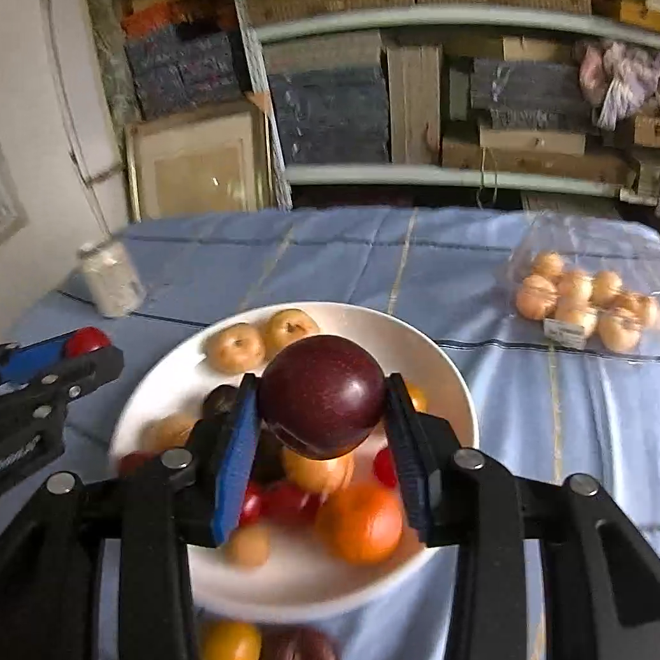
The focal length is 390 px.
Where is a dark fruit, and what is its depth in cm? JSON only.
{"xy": [321, 393], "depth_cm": 10.6}
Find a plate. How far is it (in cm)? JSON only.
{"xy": [303, 583], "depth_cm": 17.7}
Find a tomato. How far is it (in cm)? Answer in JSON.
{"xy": [88, 339], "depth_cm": 17.9}
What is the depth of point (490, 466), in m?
0.071
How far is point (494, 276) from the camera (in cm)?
39.0
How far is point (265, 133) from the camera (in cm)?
120.9
